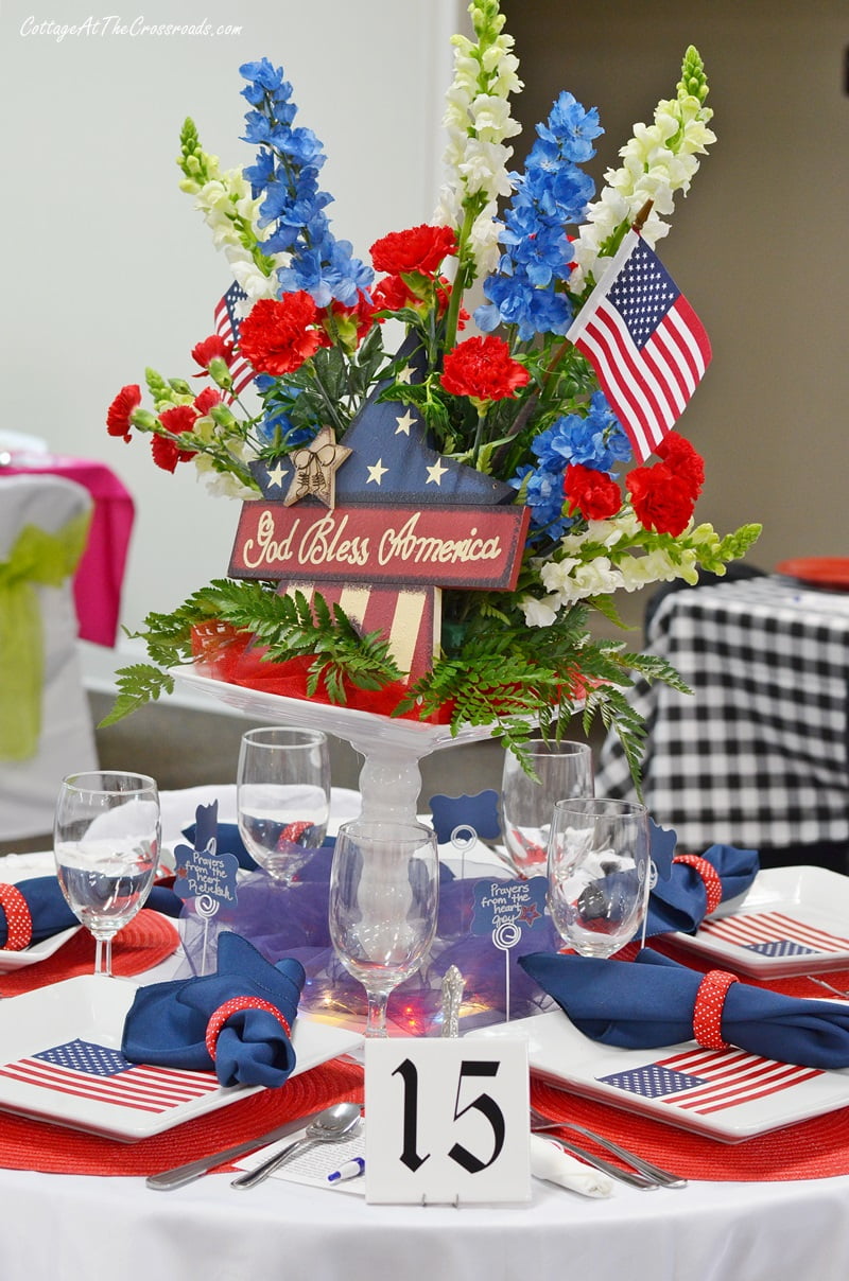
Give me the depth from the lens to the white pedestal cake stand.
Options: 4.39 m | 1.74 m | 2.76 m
1.74 m
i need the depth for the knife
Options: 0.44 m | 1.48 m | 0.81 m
1.48 m
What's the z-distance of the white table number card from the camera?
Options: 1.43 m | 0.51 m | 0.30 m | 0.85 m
1.43 m
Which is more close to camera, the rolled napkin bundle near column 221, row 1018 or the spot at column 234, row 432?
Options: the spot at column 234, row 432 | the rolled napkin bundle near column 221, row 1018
the rolled napkin bundle near column 221, row 1018
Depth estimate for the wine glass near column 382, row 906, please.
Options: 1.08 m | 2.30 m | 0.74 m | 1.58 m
1.58 m
